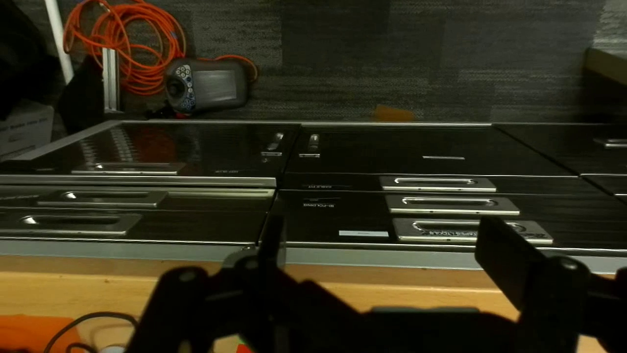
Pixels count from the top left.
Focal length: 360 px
How far off is the surface at (170, 69) from whoever took this picture?
45.3 inches.
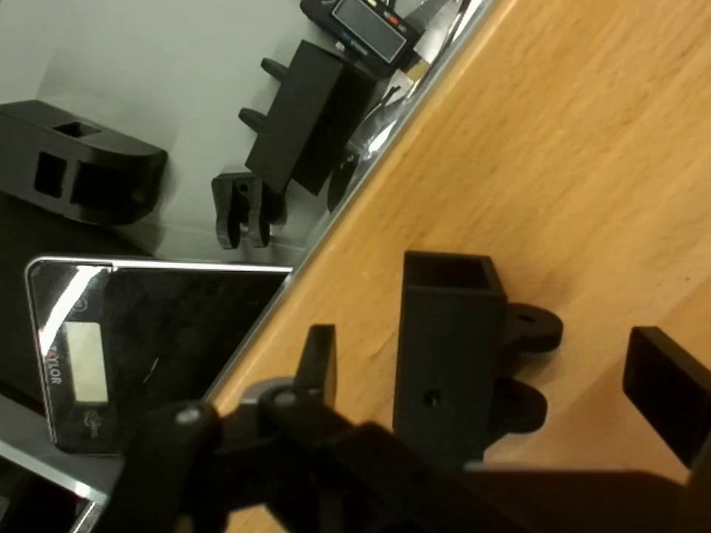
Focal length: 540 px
How far off is the surface at (311, 86) from whoever took this picture?
11.2 inches.
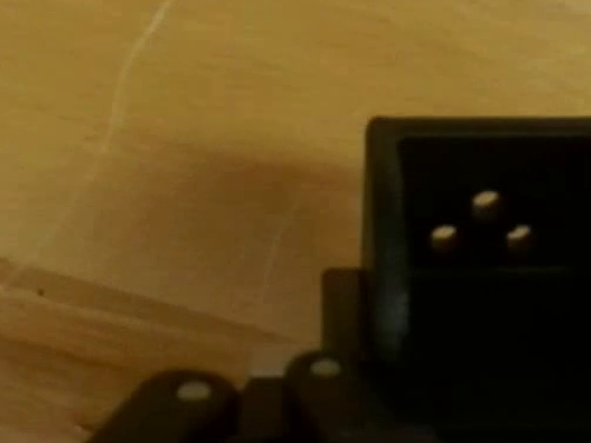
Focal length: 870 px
How far off is the surface at (527, 415) from whoever took this picture?
5.2 inches.
